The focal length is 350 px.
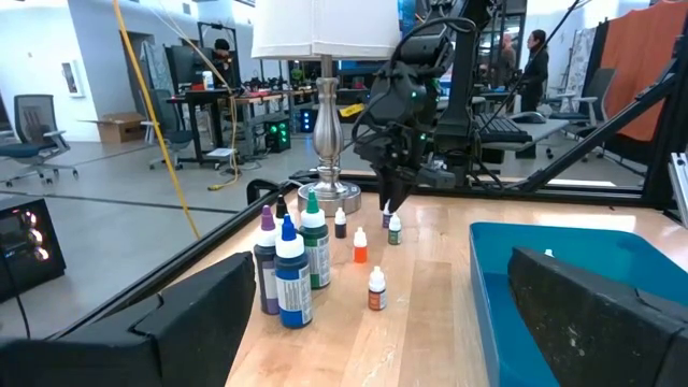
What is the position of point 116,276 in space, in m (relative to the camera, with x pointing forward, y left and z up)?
(1.909, 1.274, -0.442)

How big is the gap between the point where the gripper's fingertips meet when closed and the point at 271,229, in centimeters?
26.7

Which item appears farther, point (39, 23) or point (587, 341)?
point (39, 23)

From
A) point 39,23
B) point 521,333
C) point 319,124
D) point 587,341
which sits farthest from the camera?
point 39,23

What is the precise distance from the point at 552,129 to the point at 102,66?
5.90 metres

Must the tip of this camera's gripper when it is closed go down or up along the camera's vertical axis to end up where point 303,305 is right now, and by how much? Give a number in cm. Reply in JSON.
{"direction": "down", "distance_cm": 9.1}

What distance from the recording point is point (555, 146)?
347.6 centimetres

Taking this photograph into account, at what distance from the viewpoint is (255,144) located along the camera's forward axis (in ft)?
13.48

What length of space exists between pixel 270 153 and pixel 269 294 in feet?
13.98

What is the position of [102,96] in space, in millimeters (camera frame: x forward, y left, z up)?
(4998, 3543, 1462)

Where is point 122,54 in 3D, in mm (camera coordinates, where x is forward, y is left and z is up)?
(5192, 3389, 2152)

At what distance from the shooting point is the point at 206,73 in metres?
3.62

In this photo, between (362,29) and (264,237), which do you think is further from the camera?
(362,29)

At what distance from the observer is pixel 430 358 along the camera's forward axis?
314mm

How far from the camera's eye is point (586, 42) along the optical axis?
4009 millimetres

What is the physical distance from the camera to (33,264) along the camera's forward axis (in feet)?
6.15

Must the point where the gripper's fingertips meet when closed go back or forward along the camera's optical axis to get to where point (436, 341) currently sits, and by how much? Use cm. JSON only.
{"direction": "forward", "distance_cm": 22.3}

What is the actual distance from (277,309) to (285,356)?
0.06 m

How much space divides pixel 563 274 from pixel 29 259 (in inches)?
99.54

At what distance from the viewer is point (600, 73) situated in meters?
3.46

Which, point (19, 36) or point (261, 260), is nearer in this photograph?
point (261, 260)

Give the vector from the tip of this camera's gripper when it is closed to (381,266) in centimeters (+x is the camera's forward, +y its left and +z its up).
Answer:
(35.6, -3.6, -7.3)

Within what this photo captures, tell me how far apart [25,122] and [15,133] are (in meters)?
0.30

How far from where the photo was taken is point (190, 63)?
3582mm

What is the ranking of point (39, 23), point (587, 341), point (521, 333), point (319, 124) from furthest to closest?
point (39, 23) > point (319, 124) > point (521, 333) > point (587, 341)

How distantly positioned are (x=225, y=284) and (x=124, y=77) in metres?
6.42

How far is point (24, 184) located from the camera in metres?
3.60
